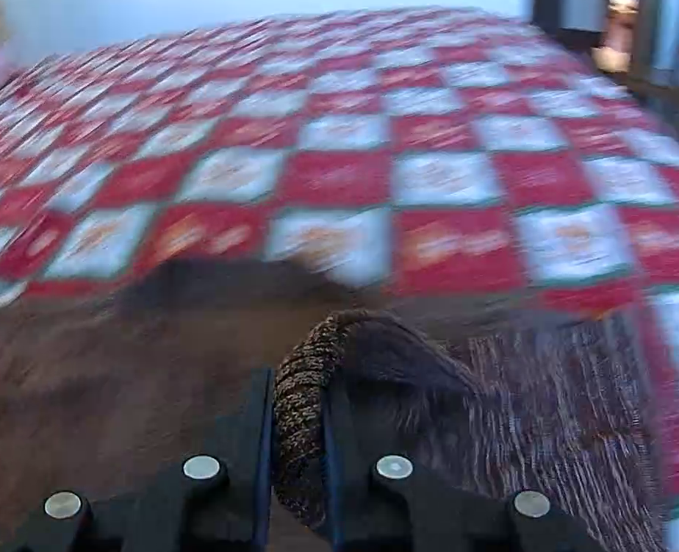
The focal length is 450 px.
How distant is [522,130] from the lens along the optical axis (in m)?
0.463

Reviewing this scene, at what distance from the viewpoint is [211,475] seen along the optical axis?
69 millimetres

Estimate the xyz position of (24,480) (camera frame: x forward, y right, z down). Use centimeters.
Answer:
(18.8, -17.3, 12.1)

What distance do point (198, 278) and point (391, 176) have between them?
19.5 centimetres

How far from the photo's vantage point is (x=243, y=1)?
163.0 cm

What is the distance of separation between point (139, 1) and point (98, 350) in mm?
1890

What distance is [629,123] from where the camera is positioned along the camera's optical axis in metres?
0.486

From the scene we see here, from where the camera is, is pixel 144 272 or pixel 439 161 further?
pixel 439 161

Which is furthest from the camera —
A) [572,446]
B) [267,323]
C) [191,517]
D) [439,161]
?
[439,161]

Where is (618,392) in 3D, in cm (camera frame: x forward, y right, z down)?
(21.9, 16.5, 6.9)

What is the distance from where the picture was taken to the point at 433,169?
1.328ft

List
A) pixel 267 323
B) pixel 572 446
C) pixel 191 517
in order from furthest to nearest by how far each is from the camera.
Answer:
pixel 267 323 → pixel 572 446 → pixel 191 517

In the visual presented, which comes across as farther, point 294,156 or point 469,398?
point 294,156

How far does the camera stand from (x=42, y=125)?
597mm

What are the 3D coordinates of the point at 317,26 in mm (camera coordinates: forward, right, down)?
(911, -38, -566)

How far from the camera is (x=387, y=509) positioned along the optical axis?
69mm

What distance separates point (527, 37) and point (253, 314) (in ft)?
2.915

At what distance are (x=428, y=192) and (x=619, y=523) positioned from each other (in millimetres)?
294

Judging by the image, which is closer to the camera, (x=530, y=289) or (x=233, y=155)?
(x=530, y=289)

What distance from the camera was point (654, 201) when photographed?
0.354m

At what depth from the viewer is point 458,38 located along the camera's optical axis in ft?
2.541

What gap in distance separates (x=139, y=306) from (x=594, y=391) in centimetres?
29.8

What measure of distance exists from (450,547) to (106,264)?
33.8 cm
